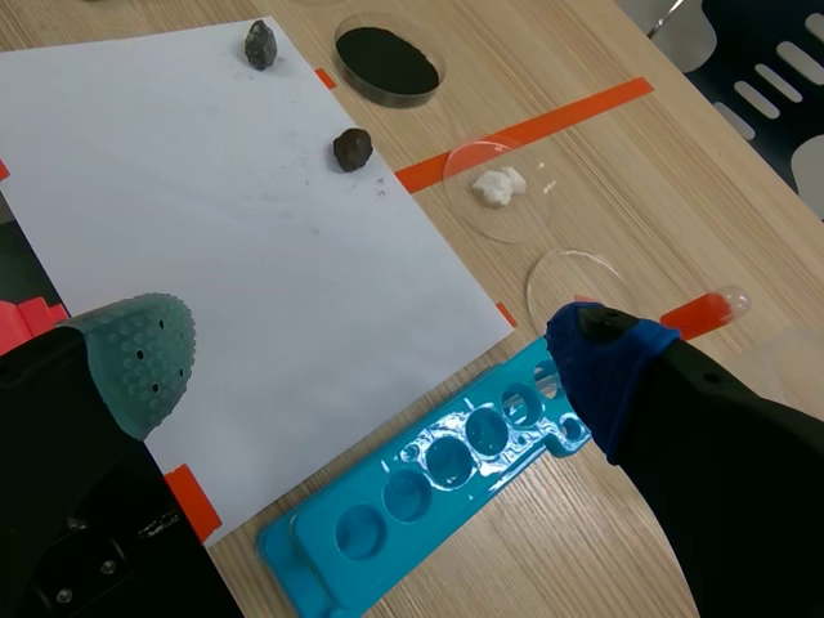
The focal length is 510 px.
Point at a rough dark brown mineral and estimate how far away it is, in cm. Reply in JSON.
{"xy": [353, 147], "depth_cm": 32.6}
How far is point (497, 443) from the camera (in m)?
0.247
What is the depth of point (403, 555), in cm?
22.2
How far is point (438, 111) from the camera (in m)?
0.391
